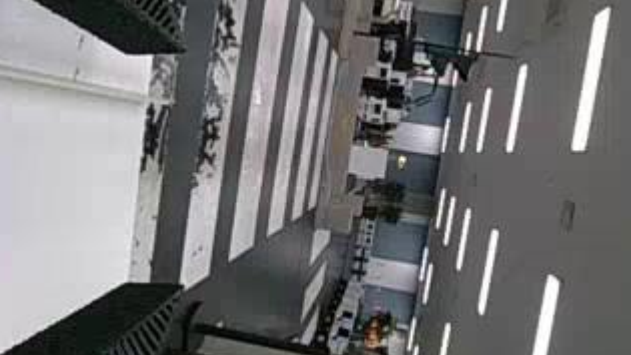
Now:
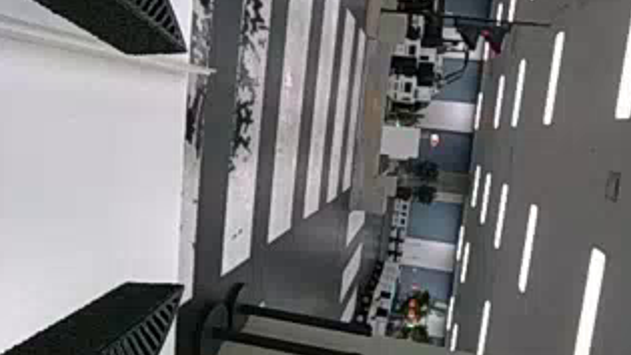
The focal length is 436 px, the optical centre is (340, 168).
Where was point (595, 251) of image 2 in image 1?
[550, 279]
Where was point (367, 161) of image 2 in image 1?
[334, 180]
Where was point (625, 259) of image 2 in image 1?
[578, 288]
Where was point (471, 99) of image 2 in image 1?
[439, 123]
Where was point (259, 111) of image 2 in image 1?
[226, 127]
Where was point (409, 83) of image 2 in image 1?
[379, 104]
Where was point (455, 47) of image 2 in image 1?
[425, 71]
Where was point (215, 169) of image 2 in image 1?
[177, 185]
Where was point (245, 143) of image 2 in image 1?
[210, 159]
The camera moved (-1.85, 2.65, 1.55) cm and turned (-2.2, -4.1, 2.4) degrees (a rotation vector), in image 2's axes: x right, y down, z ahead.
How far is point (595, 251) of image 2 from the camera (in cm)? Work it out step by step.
Match in image 1: (550, 279)
Lens distortion: small
Corrected for the turn = (550, 279) rotated by (2.2, 4.1, -2.4) degrees = (592, 255)
Disparity in y = 255 − 251 = 4 px, too small to triangulate
Depth ≈ 385.5 cm
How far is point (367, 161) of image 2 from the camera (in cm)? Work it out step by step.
Match in image 1: (334, 180)
Lens distortion: small
Corrected for the turn = (334, 180) rotated by (2.2, 4.1, -2.4) degrees = (365, 163)
Disparity in x = 365 − 367 = -2 px, too small to triangulate
Depth ≈ 712.8 cm
